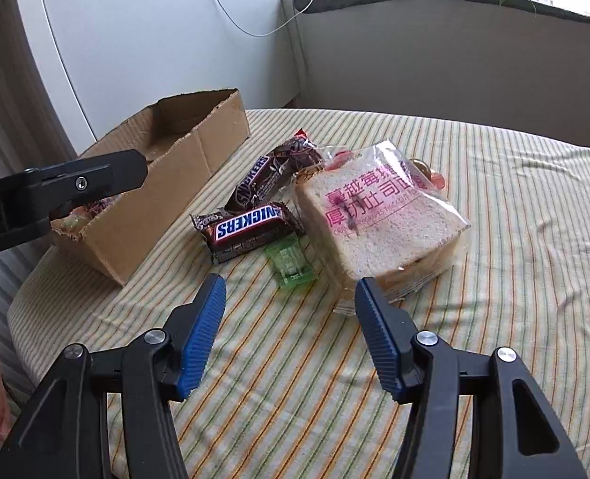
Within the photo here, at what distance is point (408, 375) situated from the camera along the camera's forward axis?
7.0 centimetres

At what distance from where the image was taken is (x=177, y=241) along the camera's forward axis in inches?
9.01

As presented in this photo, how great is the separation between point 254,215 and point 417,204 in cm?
11.3

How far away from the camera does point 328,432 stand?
117 mm

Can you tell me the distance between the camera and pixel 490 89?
51.2cm

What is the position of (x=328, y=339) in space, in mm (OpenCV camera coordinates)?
(19, 56, 153)

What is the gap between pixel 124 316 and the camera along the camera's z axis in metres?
0.181

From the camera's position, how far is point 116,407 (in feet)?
0.434

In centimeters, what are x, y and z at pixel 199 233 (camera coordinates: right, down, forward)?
(-7.9, -0.4, 23.0)

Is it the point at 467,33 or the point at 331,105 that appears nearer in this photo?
the point at 467,33

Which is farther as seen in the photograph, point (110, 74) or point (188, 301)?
point (110, 74)

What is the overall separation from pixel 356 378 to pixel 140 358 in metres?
0.107

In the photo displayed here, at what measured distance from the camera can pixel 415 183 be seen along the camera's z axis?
6.61 inches

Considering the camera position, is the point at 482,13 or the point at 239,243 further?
the point at 482,13

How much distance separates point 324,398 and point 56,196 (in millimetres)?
146

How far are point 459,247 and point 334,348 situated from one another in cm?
9.3

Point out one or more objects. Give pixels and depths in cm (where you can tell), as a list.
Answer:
- striped cloth (544,268)
- small green candy (291,261): 19.0 cm
- shallow cardboard box (174,165): 22.4 cm
- bagged bread slice (375,217): 16.5 cm

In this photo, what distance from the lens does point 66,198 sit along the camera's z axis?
78 mm
